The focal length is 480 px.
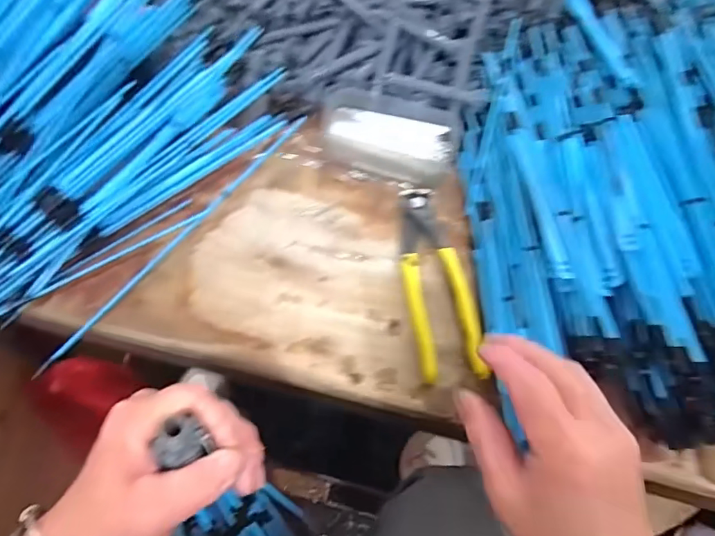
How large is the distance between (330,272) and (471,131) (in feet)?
0.630

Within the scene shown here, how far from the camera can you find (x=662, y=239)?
1.210ft

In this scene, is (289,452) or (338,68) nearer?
(338,68)

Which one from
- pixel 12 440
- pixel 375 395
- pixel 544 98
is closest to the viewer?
pixel 375 395

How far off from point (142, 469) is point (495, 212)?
32.3 centimetres

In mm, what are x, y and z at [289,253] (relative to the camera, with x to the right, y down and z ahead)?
(-57, -12, 389)

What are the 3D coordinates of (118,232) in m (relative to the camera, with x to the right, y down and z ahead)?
(-0.190, -0.028, 0.361)

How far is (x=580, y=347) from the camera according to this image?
1.114 feet

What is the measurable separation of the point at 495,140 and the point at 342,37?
0.183 meters

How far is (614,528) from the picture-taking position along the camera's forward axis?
22.4 centimetres

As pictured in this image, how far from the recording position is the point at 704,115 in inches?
15.62

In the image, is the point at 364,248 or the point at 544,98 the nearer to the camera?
the point at 364,248

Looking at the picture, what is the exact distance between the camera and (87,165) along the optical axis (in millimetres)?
353

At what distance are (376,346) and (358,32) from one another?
0.333 meters

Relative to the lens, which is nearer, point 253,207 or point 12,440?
point 253,207

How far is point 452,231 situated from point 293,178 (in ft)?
0.487

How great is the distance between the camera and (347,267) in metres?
0.392

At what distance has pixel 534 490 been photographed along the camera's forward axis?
0.228 meters

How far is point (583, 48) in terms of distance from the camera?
46.9cm

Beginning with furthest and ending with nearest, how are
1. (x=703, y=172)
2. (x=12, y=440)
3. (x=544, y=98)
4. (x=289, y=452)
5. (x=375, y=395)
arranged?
1. (x=289, y=452)
2. (x=12, y=440)
3. (x=544, y=98)
4. (x=703, y=172)
5. (x=375, y=395)

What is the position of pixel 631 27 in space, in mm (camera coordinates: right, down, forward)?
(252, -225, 470)

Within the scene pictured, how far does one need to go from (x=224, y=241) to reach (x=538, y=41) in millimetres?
356

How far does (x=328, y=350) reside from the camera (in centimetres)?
35.5
